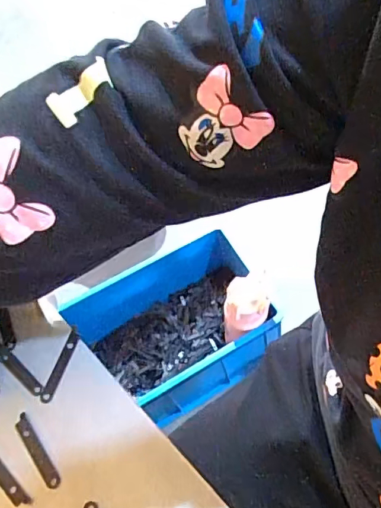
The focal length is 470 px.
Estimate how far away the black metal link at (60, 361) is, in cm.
33.1
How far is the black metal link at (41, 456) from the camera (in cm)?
29.8
